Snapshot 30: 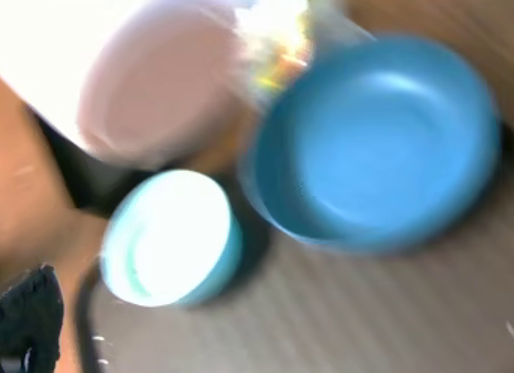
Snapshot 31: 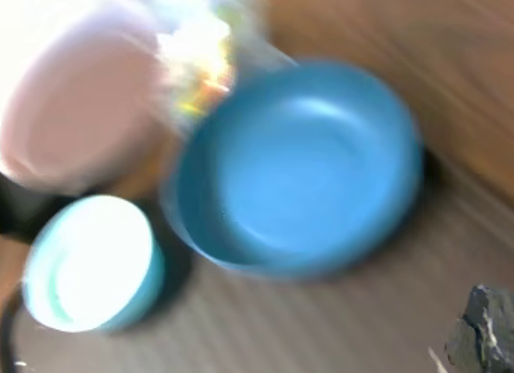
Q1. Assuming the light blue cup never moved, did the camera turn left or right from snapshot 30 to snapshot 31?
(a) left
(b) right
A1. b

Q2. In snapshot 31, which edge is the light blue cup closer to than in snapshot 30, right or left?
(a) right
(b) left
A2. b

